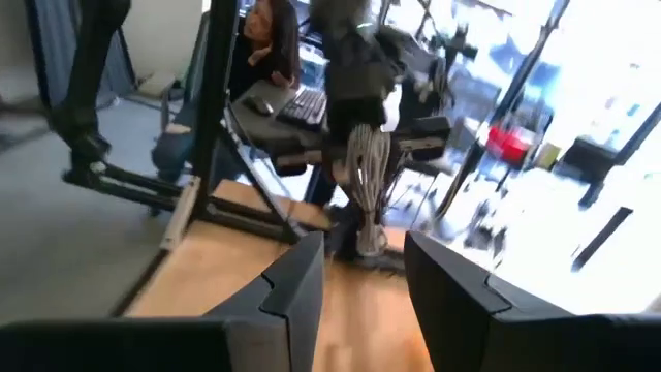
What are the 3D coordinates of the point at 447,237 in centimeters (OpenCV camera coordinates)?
(90.7, 41.6, 274.3)

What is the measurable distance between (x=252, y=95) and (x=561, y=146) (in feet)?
7.075

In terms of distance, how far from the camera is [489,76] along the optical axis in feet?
10.818

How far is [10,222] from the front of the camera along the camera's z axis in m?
1.652

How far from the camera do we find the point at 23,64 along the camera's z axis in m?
2.476

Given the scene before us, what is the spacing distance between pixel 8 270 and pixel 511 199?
4035 millimetres

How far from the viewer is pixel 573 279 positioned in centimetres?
288.3

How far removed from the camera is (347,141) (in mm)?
326

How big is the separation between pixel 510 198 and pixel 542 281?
1.172 meters

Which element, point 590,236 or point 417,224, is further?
point 590,236

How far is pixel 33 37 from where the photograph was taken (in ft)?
7.532

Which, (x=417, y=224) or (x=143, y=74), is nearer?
(x=417, y=224)

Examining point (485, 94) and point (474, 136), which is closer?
point (474, 136)

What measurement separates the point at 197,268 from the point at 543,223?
394.7 centimetres

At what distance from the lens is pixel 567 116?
3533mm

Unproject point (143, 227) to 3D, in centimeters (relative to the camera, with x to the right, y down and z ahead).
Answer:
(-110.0, 23.4, 187.5)

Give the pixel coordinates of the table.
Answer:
(248, 122)

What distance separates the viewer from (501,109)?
3.399 m
